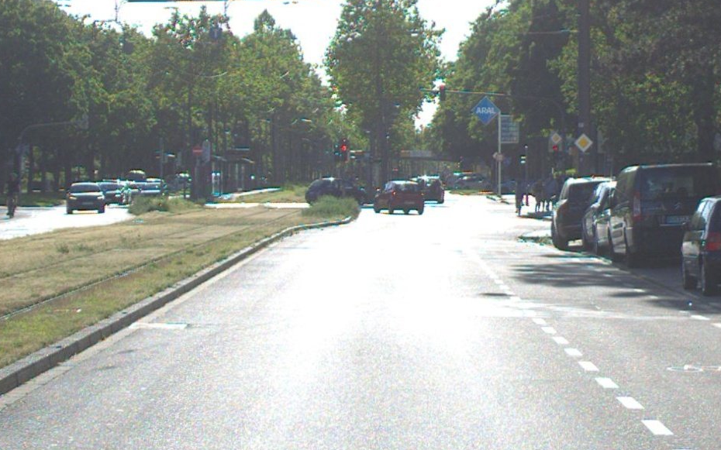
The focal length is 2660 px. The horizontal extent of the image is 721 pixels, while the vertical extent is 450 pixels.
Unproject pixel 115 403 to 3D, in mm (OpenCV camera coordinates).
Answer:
(-1831, 1321, 19906)

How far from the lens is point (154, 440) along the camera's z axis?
55.9 ft

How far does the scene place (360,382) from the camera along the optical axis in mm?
22143

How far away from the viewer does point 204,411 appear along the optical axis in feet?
63.2

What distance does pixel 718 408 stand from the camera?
20.2 meters

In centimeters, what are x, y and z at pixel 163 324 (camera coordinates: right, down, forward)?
(-223, 112, 3011)

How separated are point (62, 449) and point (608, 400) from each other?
18.6 feet

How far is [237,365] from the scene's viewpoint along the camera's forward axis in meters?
23.9

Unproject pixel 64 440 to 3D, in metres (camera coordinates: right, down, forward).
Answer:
(-1.89, 1.37, 17.03)

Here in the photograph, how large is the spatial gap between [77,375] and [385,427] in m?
5.02

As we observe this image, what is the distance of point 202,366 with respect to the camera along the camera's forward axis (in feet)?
78.5

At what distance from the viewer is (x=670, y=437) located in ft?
57.8

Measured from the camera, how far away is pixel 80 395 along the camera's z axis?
20651 millimetres

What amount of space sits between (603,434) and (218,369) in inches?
260

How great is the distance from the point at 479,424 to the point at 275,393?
3019mm

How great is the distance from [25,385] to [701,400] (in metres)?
5.27

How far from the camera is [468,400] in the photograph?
20.5 metres
